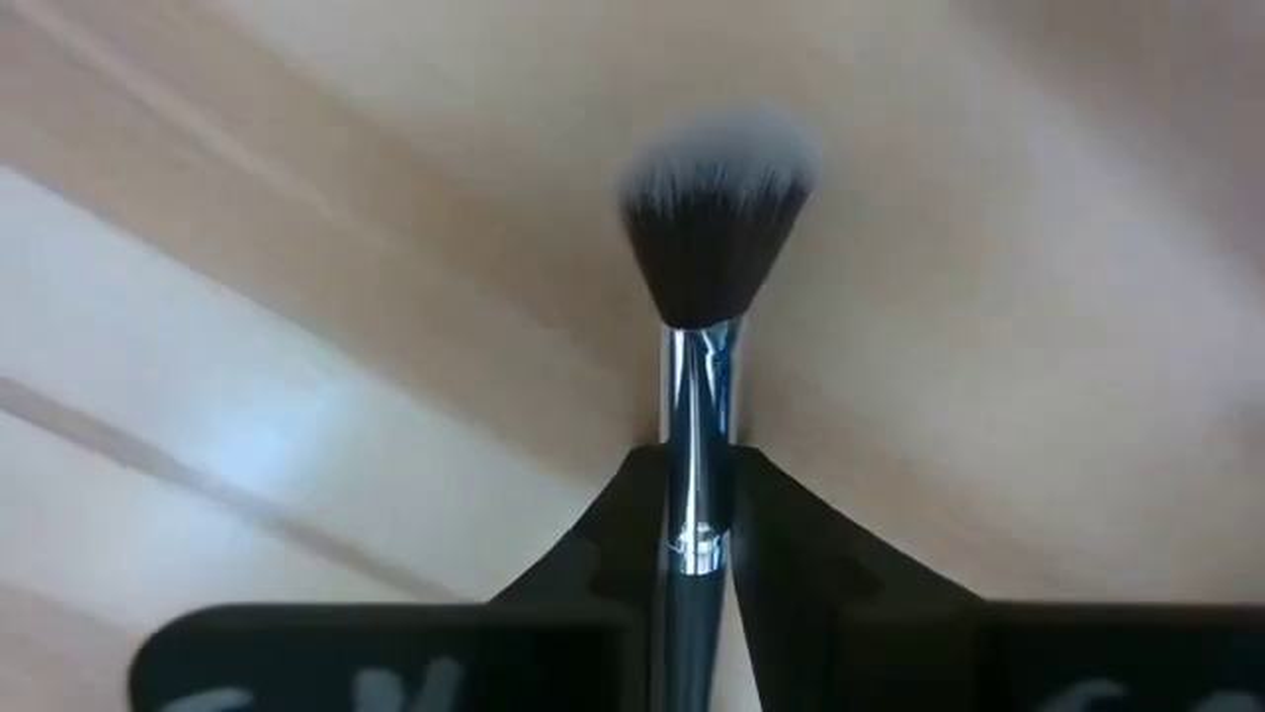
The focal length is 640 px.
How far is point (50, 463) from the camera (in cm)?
11.9
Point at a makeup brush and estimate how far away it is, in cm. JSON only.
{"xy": [718, 184], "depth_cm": 9.2}
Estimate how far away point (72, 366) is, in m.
0.109
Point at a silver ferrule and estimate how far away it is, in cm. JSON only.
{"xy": [700, 349], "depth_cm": 10.1}
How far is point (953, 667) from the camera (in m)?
0.041
